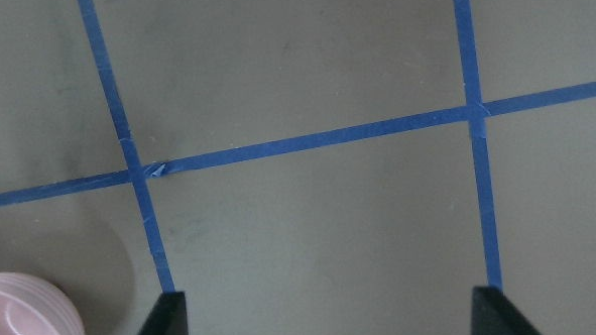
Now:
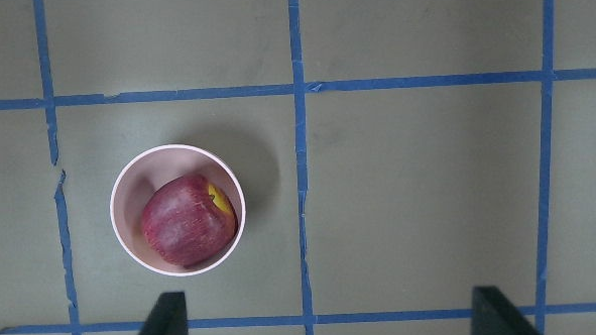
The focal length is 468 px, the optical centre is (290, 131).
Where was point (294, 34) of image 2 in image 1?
[115, 105]
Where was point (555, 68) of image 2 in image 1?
[485, 99]
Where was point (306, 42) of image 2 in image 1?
[132, 114]
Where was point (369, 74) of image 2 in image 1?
[225, 143]
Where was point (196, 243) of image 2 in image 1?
out of view
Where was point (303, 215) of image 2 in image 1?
hidden
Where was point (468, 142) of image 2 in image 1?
[377, 215]
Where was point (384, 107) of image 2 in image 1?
[255, 184]
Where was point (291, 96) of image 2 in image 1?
[130, 185]
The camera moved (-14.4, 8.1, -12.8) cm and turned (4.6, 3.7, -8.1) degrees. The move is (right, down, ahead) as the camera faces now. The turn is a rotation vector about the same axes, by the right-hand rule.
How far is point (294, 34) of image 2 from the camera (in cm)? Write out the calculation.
Same point in image 1: (115, 105)
Lens distortion: small
With the camera's turn undone = (115, 105) rotated by (-4.6, -3.7, 8.1) degrees = (83, 115)
Parallax in x = 83 - 294 = -211 px
Pixels from centre = 83 - 290 = -207 px
Depth = (focal length * move right - pixels from centre * move ahead) / parallax = (468 * (-14.4) - (-207) * (-12.8)) / (-211) = (-6739.2 - 2649.6) / (-211) = -9388.8 / (-211) = 44.5 cm
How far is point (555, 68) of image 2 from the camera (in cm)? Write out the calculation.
Same point in image 1: (485, 99)
Lens distortion: small
With the camera's turn undone = (485, 99) rotated by (-4.6, -3.7, 8.1) degrees = (450, 162)
Parallax in x = 450 - 555 = -105 px
Pixels from centre = 450 - 290 = 160 px
Depth = (focal length * move right - pixels from centre * move ahead) / parallax = (468 * (-14.4) - 160 * (-12.8)) / (-105) = (-6739.2 - (-2048)) / (-105) = -4691.2 / (-105) = 44.7 cm
